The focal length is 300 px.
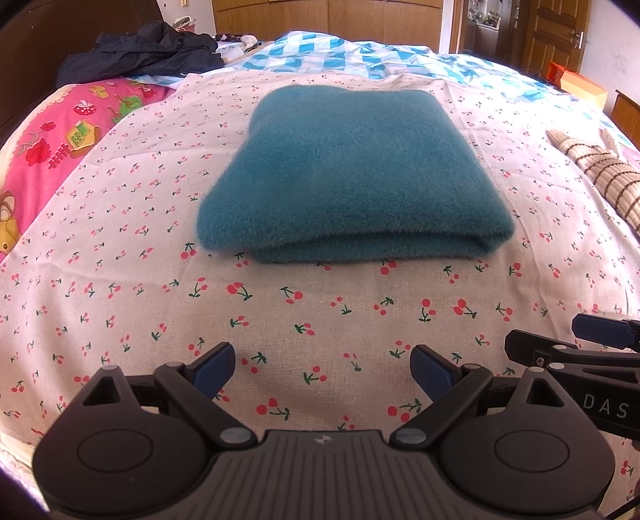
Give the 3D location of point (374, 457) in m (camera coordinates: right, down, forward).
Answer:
(0.011, 0.037, 0.053)

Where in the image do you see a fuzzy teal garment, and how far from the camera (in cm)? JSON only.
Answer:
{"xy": [348, 172], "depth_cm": 19.0}

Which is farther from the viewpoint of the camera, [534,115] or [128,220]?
[534,115]

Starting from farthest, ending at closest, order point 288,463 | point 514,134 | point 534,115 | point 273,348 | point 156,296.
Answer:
point 534,115 → point 514,134 → point 156,296 → point 273,348 → point 288,463

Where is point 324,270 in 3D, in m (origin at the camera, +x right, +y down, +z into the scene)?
(0.002, -0.005, 0.212)

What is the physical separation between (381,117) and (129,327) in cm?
26.2

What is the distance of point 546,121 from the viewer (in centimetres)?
42.8

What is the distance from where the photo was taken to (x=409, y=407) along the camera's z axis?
0.486 feet

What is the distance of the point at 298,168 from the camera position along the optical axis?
0.680ft

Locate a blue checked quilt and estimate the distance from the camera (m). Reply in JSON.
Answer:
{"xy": [360, 52], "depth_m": 0.711}

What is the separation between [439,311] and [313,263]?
94mm

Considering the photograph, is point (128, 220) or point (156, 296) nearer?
point (156, 296)

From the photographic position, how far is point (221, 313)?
0.178m

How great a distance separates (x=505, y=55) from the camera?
2249 millimetres

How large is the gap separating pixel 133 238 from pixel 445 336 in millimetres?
275

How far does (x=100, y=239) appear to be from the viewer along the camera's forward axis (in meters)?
0.245

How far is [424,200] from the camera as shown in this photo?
0.575 ft

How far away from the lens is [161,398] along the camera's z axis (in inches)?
3.05

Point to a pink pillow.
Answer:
(52, 148)

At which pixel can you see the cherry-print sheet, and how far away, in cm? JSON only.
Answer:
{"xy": [280, 312], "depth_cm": 18.0}

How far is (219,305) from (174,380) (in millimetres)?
106
